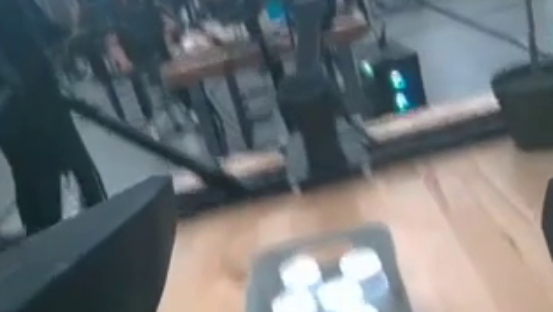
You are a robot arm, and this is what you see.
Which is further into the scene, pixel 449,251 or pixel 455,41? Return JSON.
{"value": "pixel 455,41"}
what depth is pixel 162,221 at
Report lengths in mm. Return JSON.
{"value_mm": 105}
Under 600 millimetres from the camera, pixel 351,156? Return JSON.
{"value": false}
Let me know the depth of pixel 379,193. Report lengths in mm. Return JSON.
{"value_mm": 785}
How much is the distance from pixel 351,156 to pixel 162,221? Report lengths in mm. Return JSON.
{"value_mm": 778}
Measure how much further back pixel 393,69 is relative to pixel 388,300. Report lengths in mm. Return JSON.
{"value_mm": 2356}
